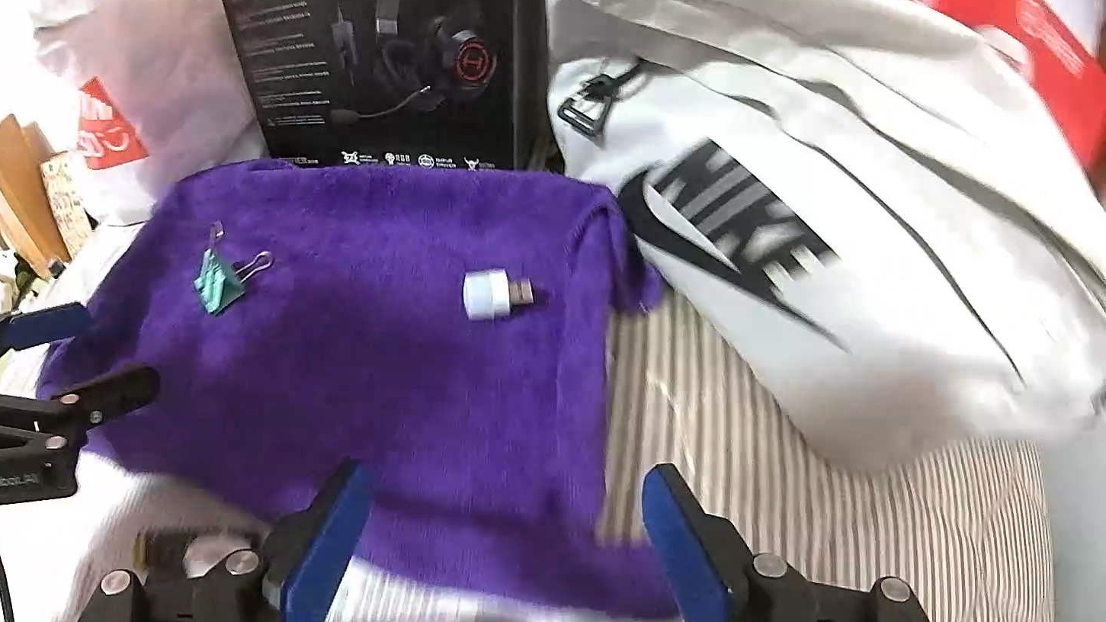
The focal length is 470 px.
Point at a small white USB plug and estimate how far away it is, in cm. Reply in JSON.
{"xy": [492, 295], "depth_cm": 23.6}
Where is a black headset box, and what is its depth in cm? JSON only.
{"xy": [383, 27], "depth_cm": 23.4}
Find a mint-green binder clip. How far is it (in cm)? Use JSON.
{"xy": [218, 280], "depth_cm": 25.0}
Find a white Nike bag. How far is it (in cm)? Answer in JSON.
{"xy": [802, 196], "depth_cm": 16.0}
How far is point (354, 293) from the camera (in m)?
0.26
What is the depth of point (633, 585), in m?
0.14
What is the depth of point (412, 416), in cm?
21.8
